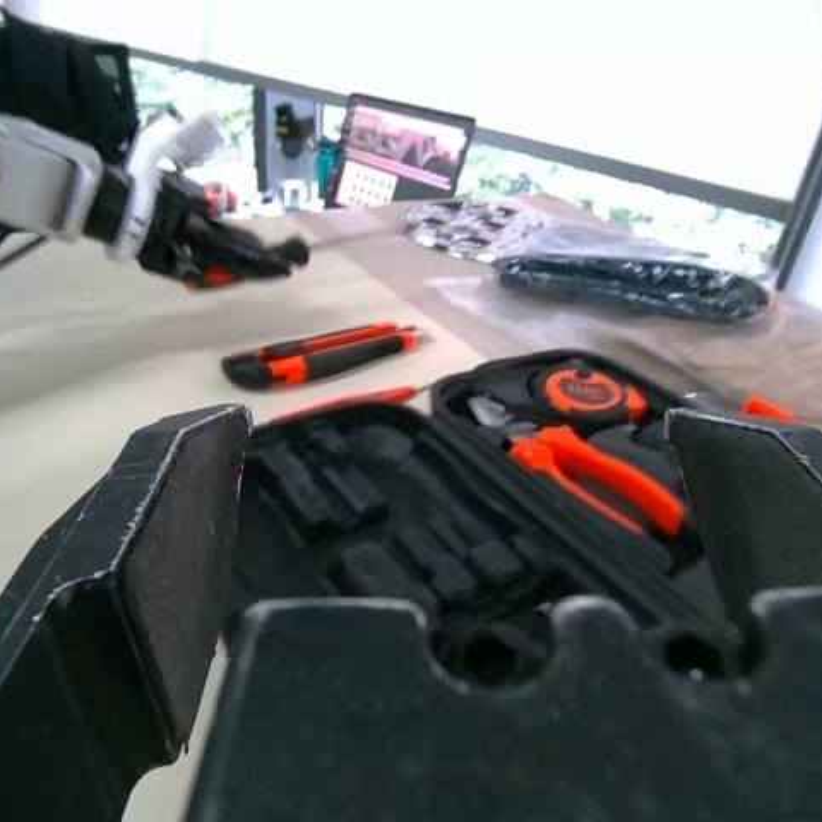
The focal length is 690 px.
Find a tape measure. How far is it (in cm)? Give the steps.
Position in the image: (572, 389)
Edge pixels: (542, 373), (637, 420)
Span in pixels = sqrt((637 - 542)**2 + (420 - 373)**2) = 106 px
Physical span ~ 6.8 cm
Depth = focal length * physical span / span in pixels = 690 * 6.8 / 106 = 44.3 cm
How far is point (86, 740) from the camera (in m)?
0.060
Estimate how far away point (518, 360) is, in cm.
46.0
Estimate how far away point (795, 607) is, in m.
0.054
